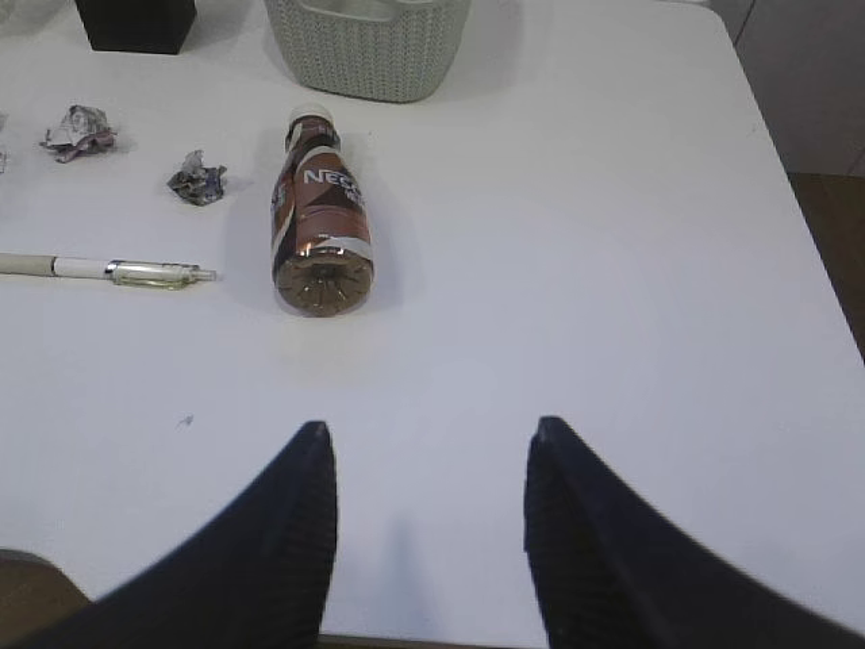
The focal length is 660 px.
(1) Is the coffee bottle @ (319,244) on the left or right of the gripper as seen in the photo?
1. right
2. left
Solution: 2
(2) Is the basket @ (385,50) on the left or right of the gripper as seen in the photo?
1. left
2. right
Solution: 1
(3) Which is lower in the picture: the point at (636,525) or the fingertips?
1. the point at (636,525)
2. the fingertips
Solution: 1
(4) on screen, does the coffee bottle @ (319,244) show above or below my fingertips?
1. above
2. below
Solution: 1
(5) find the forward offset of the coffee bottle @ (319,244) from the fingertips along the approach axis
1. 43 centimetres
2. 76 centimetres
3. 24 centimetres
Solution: 3
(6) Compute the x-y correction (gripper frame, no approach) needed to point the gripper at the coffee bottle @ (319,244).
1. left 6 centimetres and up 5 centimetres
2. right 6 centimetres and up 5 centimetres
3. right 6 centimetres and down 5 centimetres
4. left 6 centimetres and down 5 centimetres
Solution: 4
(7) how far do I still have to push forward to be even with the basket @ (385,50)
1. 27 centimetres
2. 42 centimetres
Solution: 2
